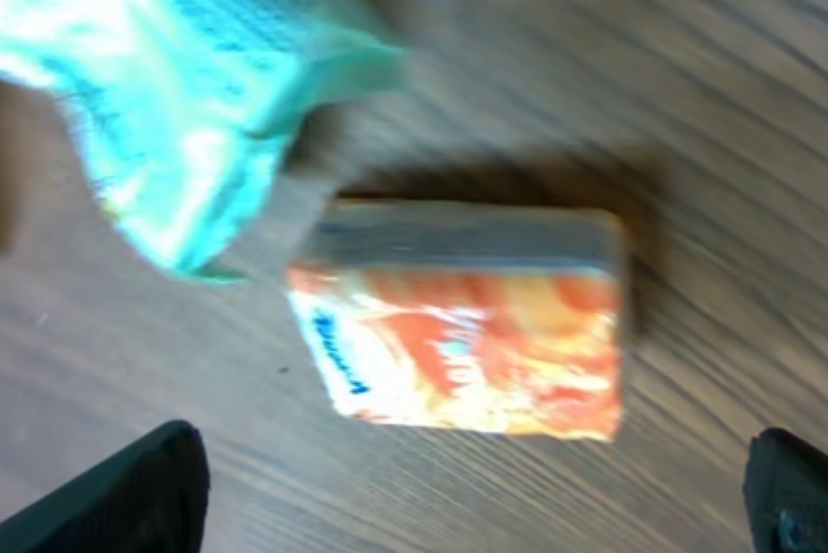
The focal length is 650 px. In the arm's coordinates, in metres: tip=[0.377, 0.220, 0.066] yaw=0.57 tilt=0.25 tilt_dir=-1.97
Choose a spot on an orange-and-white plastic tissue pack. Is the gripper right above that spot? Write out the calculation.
Orange-and-white plastic tissue pack: pixel (460, 296)
Where the gripper would land: (536, 278)
Gap right in the image ~ -0.015 m
Gap up in the image ~ -0.006 m
Image right, in the arm's axes = (cos(yaw), sin(yaw)) = (cos(0.57), sin(0.57)) = (0.842, 0.540)
Image up, in the arm's axes = (-sin(yaw), cos(yaw)) = (-0.540, 0.842)
Move = gap right * image right + gap up * image up = -0.015 * (0.842, 0.540) + (-0.006) * (-0.540, 0.842) = (-0.009, -0.013) m
Target = tip + move = (0.377, 0.220) + (-0.009, -0.013) = (0.368, 0.207) m
Length of the move = sqrt((-0.009)**2 + (-0.013)**2) = 0.016 m
Lined up (within 0.02 m)? 0.016 < 0.02, so yes
